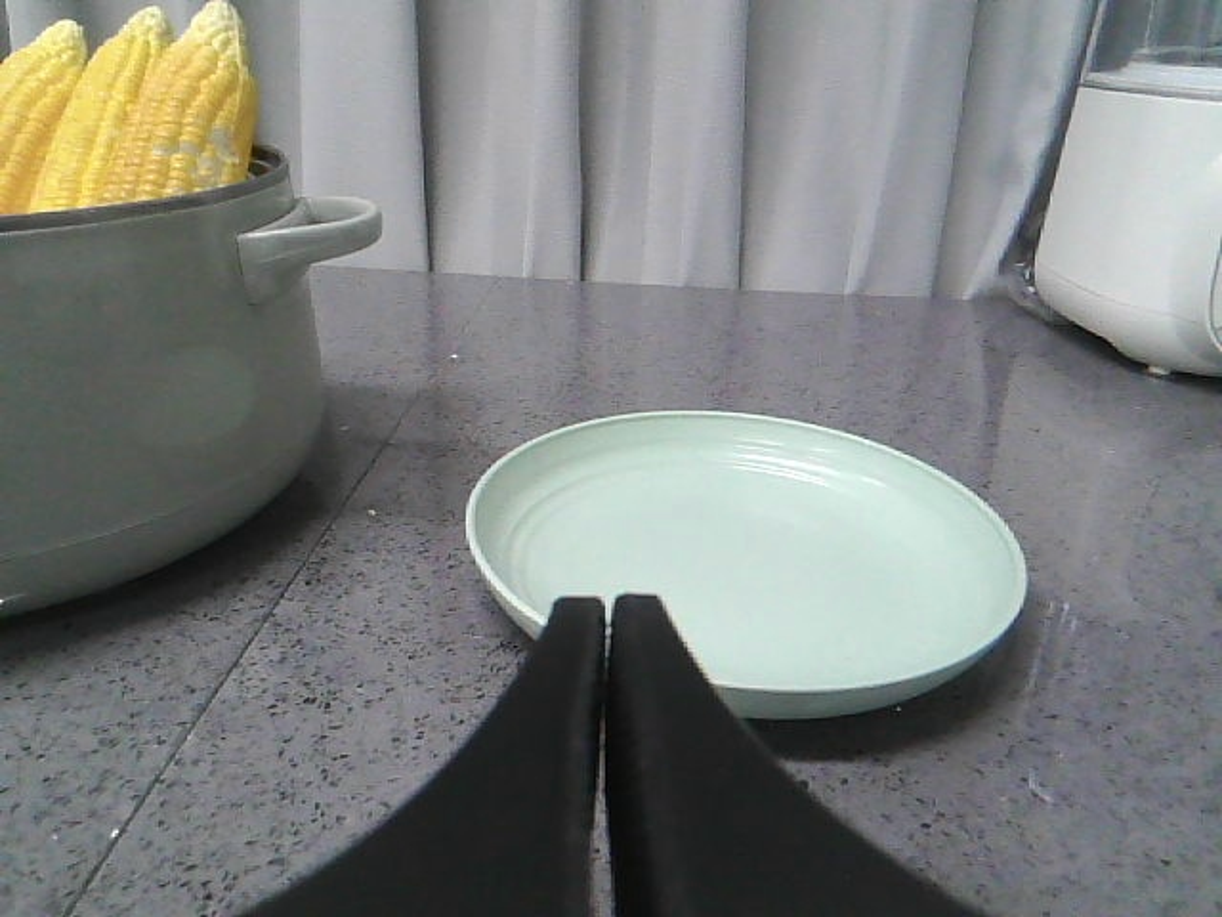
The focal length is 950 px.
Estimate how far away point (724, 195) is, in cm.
74.2
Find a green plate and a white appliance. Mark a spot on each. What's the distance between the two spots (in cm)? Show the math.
Green plate: at (766, 556), depth ~ 36.4 cm
White appliance: at (1148, 201), depth ~ 56.6 cm
Gap in the image plane ~ 31.9 cm
Depth gap = 56.6 - 36.4 = 20.2 cm
Distance = sqrt(gap in the image plane**2 + depth gap**2) = sqrt(31.9**2 + 20.2**2) = 37.8 cm
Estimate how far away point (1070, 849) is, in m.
0.249
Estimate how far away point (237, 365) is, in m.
0.331
